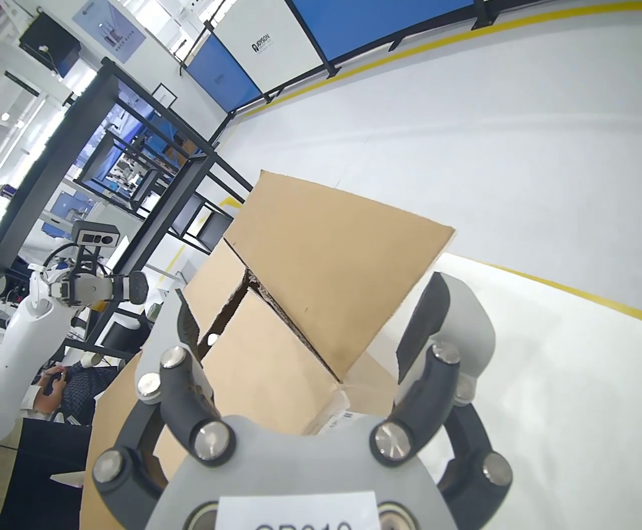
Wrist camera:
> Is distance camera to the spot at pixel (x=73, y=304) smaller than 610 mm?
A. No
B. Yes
B
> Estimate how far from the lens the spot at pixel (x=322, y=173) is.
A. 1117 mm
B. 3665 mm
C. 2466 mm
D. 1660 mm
D
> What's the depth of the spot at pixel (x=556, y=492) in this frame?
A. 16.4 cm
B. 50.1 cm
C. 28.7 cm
A
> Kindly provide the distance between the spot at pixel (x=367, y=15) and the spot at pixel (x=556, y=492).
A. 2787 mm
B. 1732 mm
A
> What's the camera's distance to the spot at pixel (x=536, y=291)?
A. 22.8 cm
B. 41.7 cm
A
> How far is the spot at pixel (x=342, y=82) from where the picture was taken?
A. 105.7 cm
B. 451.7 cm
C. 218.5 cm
C
